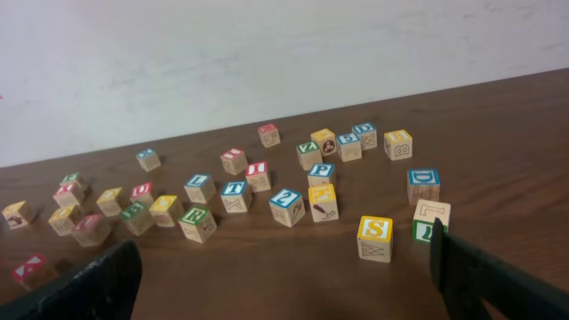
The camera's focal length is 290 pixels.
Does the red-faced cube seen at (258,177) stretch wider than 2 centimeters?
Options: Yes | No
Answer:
Yes
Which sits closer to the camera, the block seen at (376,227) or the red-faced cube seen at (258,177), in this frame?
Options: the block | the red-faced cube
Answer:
the block
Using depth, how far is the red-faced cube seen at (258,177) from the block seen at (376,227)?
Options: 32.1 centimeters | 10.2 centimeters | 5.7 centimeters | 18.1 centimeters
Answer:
18.1 centimeters
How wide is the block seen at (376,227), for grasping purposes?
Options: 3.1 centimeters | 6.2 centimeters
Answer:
3.1 centimeters
